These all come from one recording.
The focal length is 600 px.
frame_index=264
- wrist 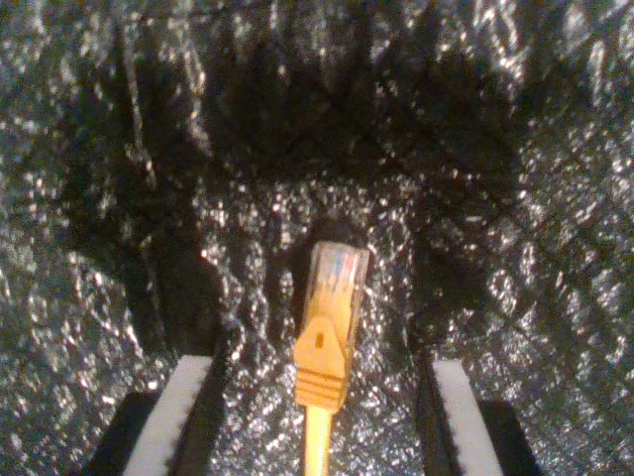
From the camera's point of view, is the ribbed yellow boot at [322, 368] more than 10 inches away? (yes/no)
no

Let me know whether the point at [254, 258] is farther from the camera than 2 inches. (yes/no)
yes

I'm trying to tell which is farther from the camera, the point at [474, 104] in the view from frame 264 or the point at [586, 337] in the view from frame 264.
the point at [586, 337] in the view from frame 264

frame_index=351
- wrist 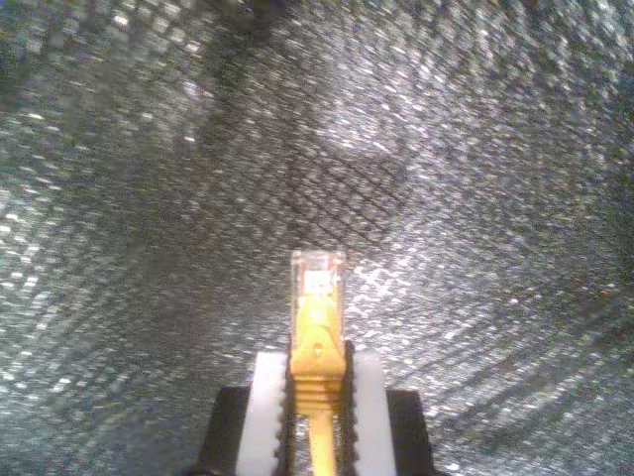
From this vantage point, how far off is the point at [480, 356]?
13.3 inches

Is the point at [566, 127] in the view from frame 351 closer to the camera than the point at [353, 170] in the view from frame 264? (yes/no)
no

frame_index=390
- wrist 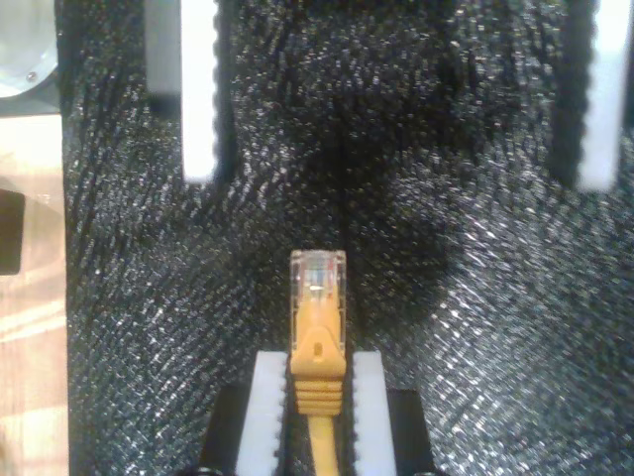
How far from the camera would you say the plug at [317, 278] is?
5.0 inches

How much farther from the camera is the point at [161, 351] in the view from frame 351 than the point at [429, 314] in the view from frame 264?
7.7 inches

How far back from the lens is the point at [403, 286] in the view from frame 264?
5.4 inches

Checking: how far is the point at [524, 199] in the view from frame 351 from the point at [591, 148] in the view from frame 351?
1.7 inches

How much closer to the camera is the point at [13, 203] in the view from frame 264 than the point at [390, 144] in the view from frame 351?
7.9 inches

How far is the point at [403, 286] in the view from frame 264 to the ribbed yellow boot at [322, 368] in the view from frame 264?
1.0 inches

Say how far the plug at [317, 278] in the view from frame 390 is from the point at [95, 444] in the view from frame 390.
14.2 inches

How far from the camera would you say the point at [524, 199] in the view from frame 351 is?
12.7 inches

